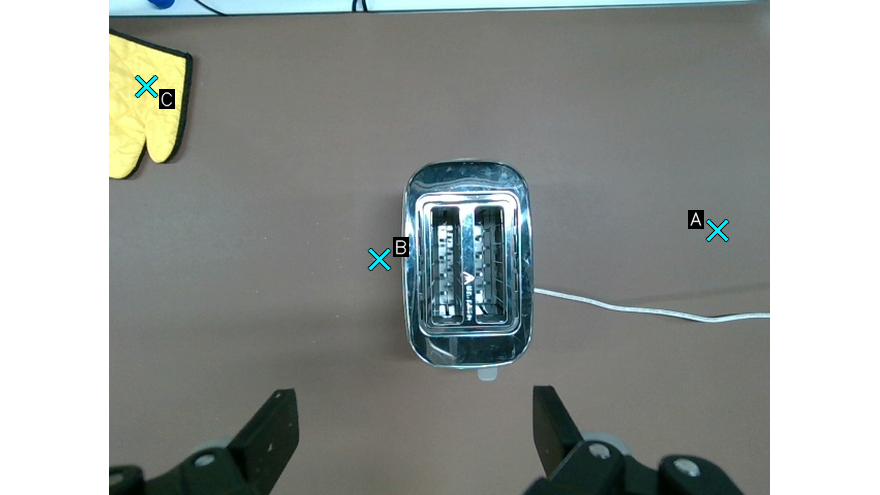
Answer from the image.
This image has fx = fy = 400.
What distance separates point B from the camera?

~65.5 cm

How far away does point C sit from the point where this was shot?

~63.8 cm

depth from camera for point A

~65.7 cm

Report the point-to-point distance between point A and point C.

~96.2 cm

